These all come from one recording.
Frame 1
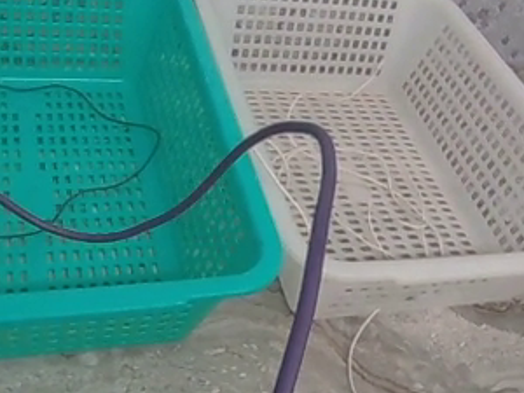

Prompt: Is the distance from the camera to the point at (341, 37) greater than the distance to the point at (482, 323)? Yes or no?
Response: yes

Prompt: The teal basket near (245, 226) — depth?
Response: 0.411 metres

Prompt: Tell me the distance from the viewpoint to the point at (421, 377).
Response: 0.479 metres

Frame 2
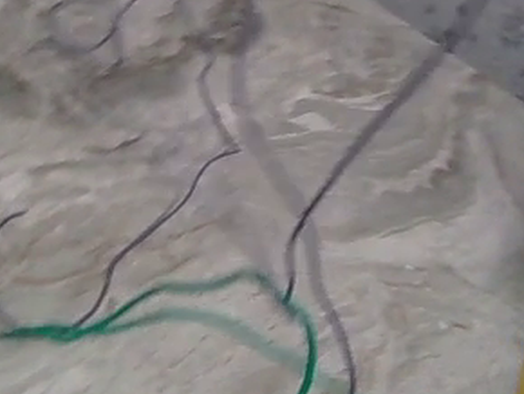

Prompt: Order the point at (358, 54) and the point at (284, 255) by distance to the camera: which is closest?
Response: the point at (284, 255)

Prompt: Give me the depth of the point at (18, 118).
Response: 0.419 metres

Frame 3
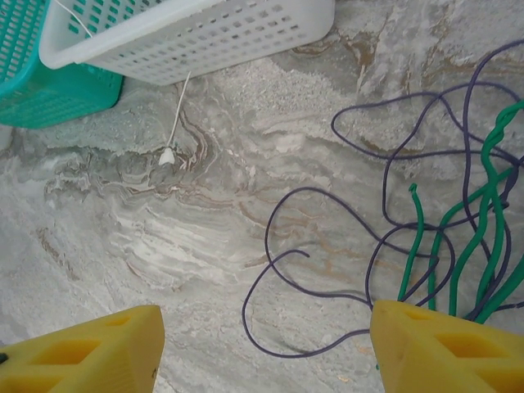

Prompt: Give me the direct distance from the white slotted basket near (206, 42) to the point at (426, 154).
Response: 0.175 metres

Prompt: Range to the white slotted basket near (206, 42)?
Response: 0.239 metres

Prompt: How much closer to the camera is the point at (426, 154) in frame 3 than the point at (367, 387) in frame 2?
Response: 0.203 metres

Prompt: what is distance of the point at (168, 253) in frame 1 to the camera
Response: 0.500 metres

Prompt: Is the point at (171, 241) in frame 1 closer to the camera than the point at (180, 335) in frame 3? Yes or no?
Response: no

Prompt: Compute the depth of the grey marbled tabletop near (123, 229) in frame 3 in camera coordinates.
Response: 0.320 metres

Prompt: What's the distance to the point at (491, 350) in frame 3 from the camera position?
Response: 0.065 metres

